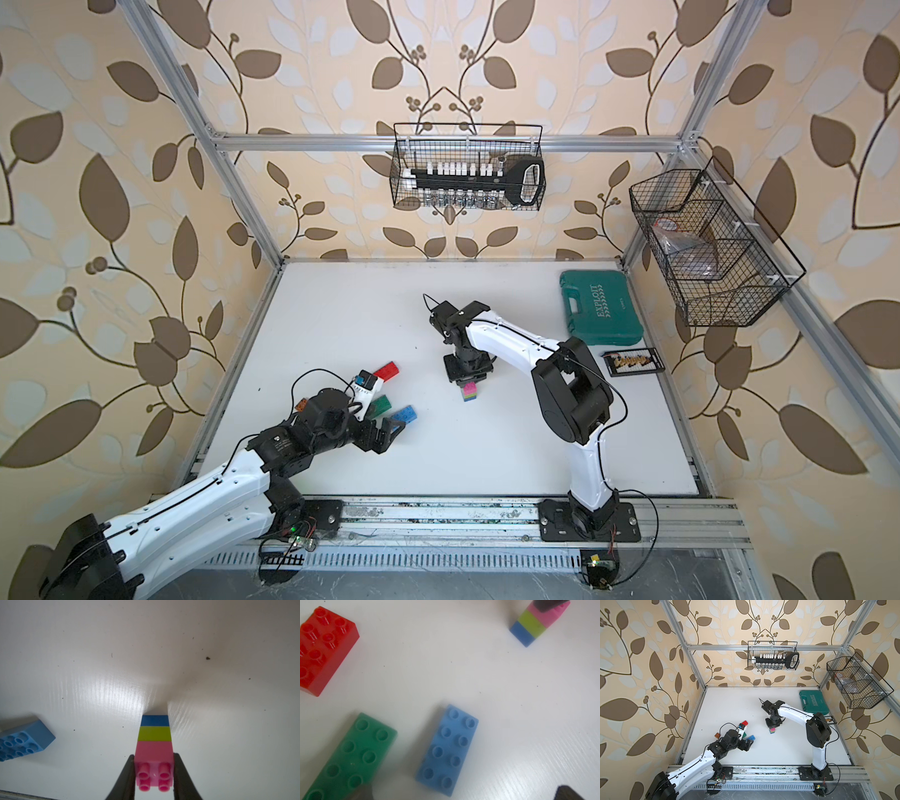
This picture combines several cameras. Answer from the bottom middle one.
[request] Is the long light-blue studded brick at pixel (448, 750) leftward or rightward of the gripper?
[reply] Aligning the TCP with the long light-blue studded brick at pixel (448, 750) requires a shift to the left.
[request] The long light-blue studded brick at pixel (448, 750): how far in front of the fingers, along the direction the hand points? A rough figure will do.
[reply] The approach depth from the fingertips to the long light-blue studded brick at pixel (448, 750) is about 5 cm.
